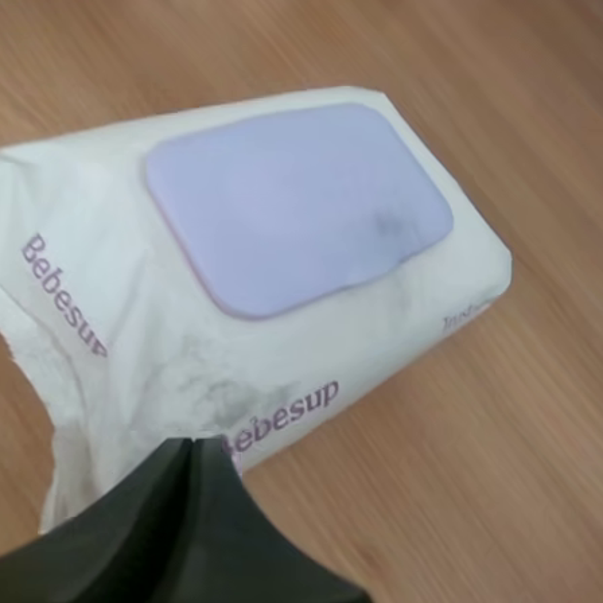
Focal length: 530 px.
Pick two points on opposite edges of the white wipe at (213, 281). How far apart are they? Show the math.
Real size ≈ 12.2 cm
Endpoints: (122, 122), (302, 436)
Size in pixels = √((302 − 122)² + (436 − 122)²) = 362 px
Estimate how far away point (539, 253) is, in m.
0.34
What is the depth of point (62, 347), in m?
0.16
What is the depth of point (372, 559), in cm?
21.6
